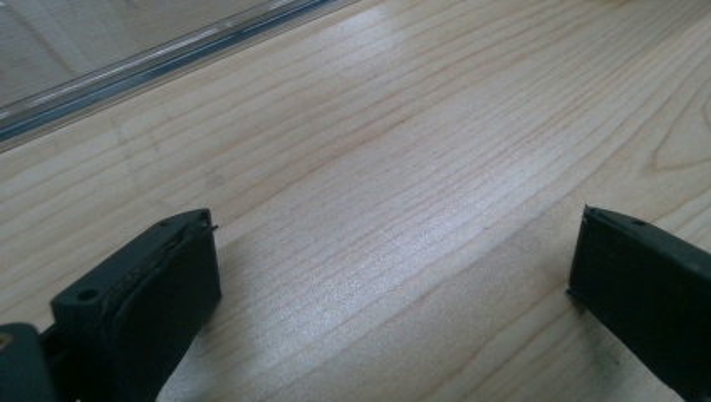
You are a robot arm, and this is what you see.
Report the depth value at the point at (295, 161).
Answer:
Approx. 4.5 in.
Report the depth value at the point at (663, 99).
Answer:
Approx. 4.8 in.
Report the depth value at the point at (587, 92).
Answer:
Approx. 4.9 in.
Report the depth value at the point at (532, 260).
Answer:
Approx. 3.9 in.
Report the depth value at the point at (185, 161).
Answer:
Approx. 4.5 in.
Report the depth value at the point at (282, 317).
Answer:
Approx. 3.7 in.
